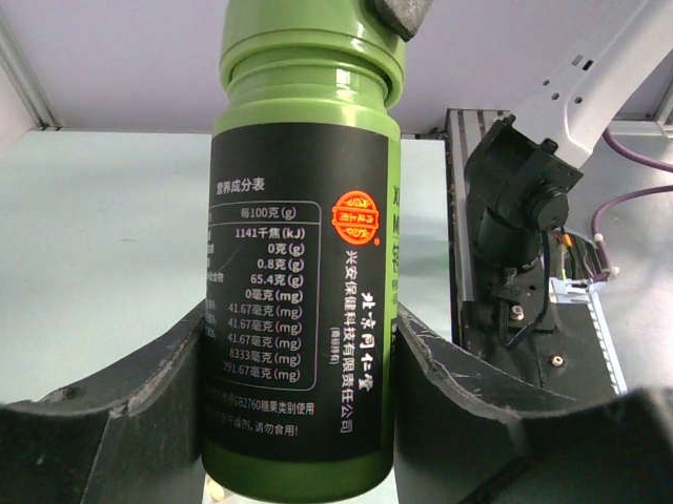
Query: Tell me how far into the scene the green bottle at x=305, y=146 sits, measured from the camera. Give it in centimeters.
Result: 10 centimeters
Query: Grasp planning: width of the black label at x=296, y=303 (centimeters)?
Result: 4 centimeters
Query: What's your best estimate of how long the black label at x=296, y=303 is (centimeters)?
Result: 7 centimeters
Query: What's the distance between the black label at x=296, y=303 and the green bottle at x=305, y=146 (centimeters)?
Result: 3 centimeters
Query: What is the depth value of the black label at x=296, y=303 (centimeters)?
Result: 10 centimeters
